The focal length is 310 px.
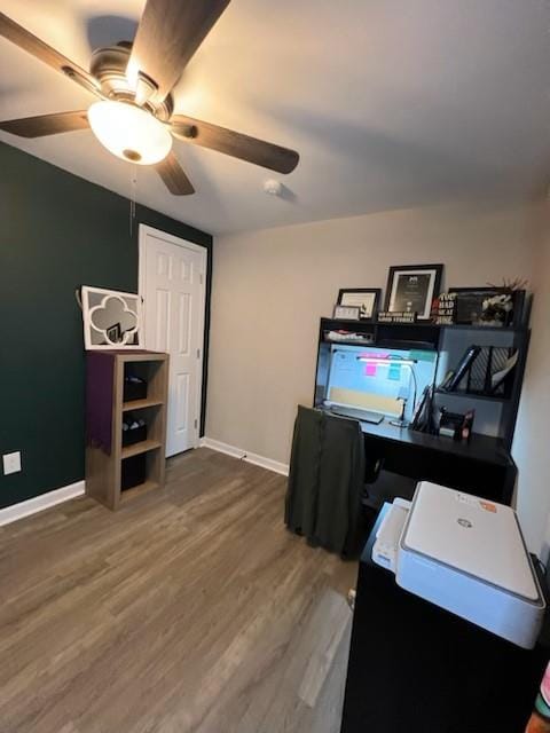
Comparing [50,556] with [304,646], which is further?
[50,556]

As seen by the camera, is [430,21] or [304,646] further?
[304,646]

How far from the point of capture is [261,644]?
4.43 feet

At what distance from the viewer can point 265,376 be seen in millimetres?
3033

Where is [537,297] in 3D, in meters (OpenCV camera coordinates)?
(1.49, -0.39, 1.75)

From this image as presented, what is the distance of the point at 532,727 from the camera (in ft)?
1.70

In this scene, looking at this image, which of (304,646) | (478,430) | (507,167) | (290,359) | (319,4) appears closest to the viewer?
(319,4)

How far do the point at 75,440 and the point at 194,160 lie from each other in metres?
2.12

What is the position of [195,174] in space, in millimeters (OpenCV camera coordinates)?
(-507, -1222, 1963)

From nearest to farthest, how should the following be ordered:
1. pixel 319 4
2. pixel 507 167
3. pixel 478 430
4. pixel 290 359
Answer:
pixel 319 4, pixel 507 167, pixel 478 430, pixel 290 359

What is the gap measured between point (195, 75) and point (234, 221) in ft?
5.22

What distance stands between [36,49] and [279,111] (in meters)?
0.87

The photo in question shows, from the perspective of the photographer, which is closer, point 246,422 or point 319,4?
point 319,4

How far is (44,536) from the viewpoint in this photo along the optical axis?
1.91 metres

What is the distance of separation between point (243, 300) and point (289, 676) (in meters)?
2.70

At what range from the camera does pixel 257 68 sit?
1.14 metres

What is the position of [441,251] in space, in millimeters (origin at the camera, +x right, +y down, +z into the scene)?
(1188, -821, 2197)

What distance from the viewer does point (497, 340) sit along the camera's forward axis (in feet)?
6.72

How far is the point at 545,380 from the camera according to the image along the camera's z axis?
1367mm

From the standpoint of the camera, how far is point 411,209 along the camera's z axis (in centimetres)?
228

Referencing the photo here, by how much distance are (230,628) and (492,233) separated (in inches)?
108

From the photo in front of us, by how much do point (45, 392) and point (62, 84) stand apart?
69.1 inches

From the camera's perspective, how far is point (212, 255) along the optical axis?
3.27m
